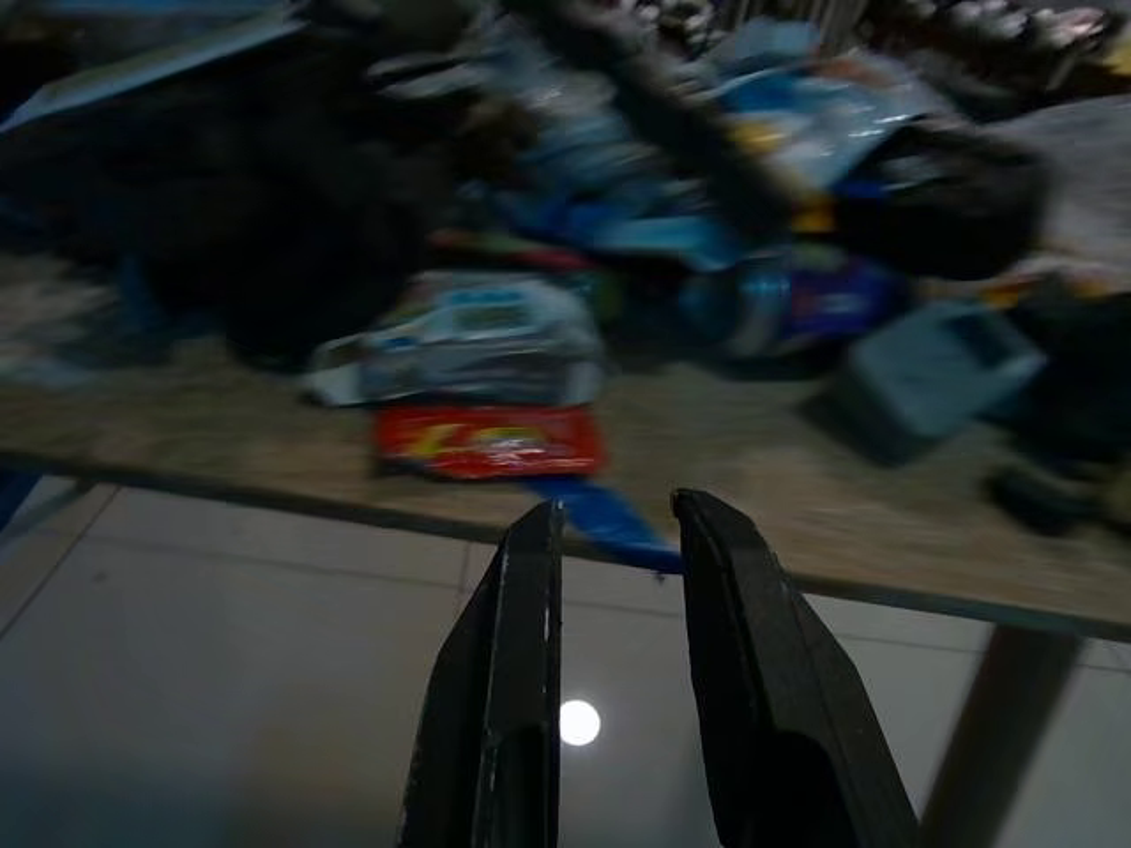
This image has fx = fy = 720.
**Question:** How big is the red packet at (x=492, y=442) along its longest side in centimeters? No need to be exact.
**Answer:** 7

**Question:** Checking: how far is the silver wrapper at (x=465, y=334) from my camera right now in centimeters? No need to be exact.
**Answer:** 25

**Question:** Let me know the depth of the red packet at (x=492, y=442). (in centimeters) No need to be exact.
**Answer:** 24

